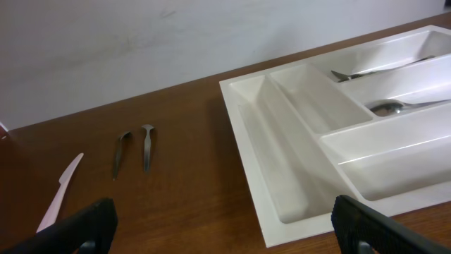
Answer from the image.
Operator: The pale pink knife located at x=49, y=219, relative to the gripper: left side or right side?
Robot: left
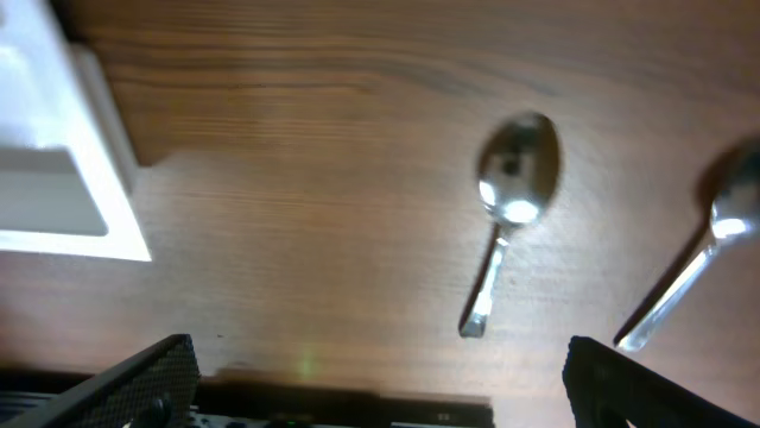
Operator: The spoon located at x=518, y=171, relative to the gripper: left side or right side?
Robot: right
